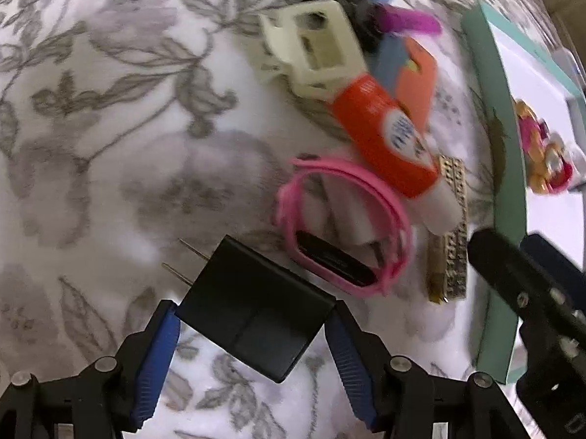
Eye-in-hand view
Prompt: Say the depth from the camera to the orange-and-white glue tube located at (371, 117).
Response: 10.0 cm

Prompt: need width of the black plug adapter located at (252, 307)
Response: 4.9 cm

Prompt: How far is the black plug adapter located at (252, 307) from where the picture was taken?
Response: 11.0 cm

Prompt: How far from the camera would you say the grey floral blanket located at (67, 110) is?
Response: 13.1 cm

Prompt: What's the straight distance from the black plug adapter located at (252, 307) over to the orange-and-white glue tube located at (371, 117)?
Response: 8.4 cm

